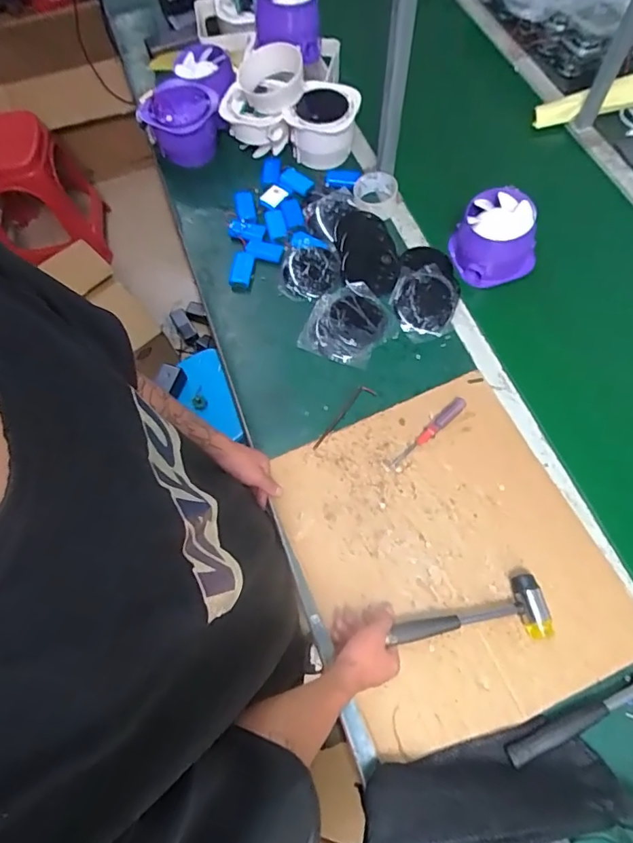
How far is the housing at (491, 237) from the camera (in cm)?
85.6
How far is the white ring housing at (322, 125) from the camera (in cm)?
98.3
